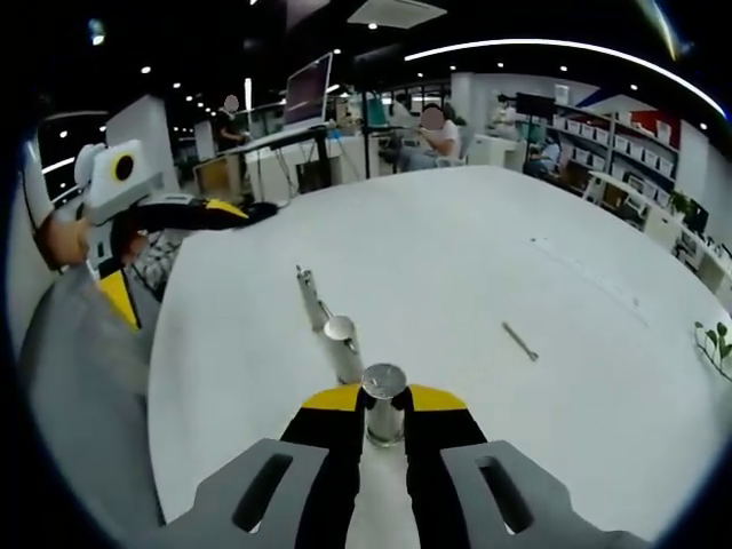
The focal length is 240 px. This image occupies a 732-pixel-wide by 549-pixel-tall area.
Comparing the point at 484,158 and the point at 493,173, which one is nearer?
the point at 493,173

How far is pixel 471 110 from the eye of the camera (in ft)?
13.023

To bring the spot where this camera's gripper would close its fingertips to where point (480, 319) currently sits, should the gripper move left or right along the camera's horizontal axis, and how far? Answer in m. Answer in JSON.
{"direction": "right", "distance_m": 0.099}

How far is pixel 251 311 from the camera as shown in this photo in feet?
0.813

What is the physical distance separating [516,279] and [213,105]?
5.701 m

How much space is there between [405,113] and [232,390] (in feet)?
14.210

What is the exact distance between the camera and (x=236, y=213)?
199mm

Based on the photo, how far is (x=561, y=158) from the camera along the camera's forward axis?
2889 mm

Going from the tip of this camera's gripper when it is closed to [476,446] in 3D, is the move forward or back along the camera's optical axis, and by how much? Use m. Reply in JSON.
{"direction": "back", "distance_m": 0.072}

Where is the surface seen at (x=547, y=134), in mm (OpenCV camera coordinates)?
(3325, -2853, 3243)

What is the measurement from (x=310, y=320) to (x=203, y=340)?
5.12 inches

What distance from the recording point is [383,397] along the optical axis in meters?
0.098

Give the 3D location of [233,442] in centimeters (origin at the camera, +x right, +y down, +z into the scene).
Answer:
(-11.0, 12.5, 13.0)

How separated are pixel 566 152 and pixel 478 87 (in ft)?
7.572

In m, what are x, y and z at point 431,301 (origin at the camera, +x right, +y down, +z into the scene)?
(0.057, 0.023, 0.251)

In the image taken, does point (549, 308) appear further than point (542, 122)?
No

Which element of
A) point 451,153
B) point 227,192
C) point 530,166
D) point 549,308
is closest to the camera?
point 549,308

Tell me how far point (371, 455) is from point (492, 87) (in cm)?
595.5

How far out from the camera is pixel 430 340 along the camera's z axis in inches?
8.31

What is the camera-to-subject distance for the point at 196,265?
0.338m

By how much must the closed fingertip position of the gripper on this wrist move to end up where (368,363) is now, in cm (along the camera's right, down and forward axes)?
(-1.1, 0.8, 6.9)

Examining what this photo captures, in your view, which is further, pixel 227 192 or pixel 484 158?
pixel 227 192

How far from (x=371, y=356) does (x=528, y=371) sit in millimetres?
142

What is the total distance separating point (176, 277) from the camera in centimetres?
31.5

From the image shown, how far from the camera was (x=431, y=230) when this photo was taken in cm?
38.5

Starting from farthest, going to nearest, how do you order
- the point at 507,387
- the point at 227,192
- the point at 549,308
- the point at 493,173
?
the point at 227,192 > the point at 493,173 > the point at 549,308 > the point at 507,387

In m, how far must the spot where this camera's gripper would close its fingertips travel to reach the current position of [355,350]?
0.030
